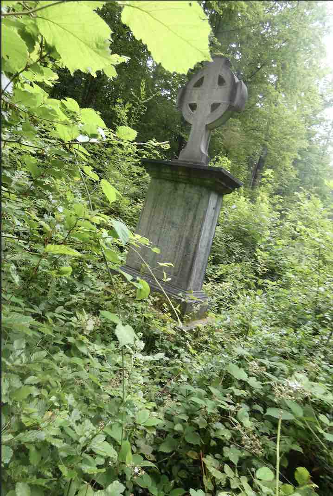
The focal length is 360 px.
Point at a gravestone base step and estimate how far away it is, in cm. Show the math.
Pixel: (182, 296)
Edge pixels: (123, 266), (206, 312)
Apparent size = √((206 − 123)² + (312 − 266)²) = 95 px
Real size ≈ 71.1 cm
Distance from the camera = focal length × real size ÷ apparent size = 360 × 71.1 ÷ 95 = 269.4 cm
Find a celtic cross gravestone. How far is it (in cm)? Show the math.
Pixel: (188, 191)
Edge pixels: (168, 295), (218, 56)
Apparent size = √((218 − 168)² + (295 − 56)²) = 244 px
Real size ≈ 195.0 cm
Distance from the camera = focal length × real size ÷ apparent size = 360 × 195.0 ÷ 244 = 287.7 cm
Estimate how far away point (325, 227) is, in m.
3.094
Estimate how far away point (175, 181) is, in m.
2.909
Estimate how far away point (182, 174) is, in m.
2.828
